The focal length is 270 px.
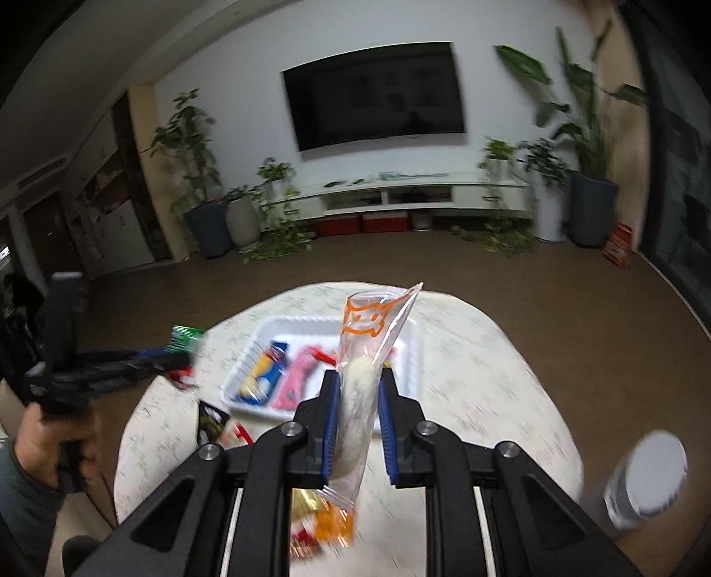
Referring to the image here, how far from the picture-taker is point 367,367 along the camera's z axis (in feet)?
0.41

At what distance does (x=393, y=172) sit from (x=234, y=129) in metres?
1.46

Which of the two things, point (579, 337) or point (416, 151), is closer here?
point (579, 337)

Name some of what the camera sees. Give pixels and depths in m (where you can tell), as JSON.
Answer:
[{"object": "white cylindrical bin", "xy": [644, 476]}, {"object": "tray", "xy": [274, 330], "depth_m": 0.477}]

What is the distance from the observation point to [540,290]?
1.20 m

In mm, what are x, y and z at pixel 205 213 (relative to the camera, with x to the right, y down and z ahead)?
(-1331, -833, 2043)

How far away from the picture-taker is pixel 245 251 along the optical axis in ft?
7.37

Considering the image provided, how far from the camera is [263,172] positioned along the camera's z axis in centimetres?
188.3

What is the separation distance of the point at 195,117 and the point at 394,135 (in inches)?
75.47

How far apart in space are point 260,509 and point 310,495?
0.24m

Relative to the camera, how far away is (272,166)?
74.38 inches

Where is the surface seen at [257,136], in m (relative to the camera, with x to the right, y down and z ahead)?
(-0.839, -1.458, 1.874)

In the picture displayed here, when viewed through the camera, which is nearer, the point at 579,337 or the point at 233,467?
the point at 233,467

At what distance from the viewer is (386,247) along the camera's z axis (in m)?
1.84

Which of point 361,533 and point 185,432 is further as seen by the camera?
point 185,432

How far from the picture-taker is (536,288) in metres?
1.22

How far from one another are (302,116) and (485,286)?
5.935 feet

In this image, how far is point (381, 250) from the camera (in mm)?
1826
